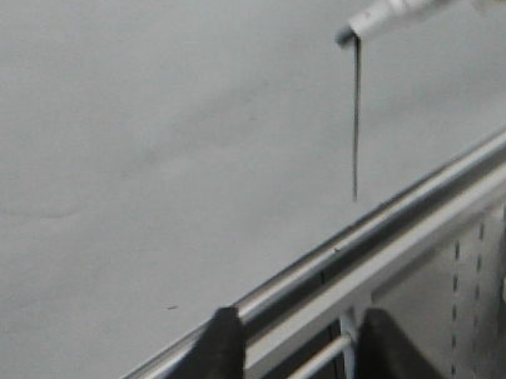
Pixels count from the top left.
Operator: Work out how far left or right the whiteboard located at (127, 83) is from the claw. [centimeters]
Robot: For the whiteboard located at (127, 83): 7.8 cm left.
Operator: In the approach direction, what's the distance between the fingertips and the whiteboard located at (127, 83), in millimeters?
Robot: Approx. 188 mm.
